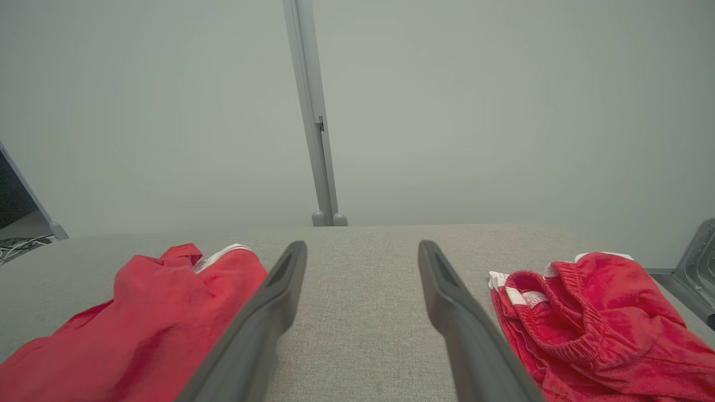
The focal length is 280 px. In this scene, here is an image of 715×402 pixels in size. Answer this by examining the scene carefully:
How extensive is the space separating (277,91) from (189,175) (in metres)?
0.372

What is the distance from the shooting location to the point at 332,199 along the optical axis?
778mm

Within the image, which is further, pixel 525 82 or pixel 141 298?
pixel 525 82

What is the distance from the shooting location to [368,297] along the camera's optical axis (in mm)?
312

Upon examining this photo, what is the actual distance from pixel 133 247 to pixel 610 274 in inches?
26.56

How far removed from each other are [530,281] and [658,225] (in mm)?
747

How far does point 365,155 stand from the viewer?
0.695m

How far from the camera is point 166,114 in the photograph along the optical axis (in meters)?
0.711

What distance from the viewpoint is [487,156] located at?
66.1 cm

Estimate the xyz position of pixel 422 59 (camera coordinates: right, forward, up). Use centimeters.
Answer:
(13.8, 57.6, 34.7)

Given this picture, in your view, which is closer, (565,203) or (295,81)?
(295,81)

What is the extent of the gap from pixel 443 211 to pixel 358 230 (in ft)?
1.200

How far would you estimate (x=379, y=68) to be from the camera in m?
0.594

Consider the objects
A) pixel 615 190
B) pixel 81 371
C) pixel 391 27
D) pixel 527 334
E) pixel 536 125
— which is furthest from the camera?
pixel 615 190

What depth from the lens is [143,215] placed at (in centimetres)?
88.6

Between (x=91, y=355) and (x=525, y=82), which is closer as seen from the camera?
(x=91, y=355)

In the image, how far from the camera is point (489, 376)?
6.0cm

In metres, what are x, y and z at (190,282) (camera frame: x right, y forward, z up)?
(-0.132, 0.217, -0.047)

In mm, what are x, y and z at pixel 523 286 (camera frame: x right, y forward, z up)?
(170, 279, -64)

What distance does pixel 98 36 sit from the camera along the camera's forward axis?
2.057 ft

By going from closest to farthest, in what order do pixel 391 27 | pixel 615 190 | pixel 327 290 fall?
pixel 327 290 → pixel 391 27 → pixel 615 190

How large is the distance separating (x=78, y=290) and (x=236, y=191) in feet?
1.570

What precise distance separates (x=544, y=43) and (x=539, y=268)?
48.3cm
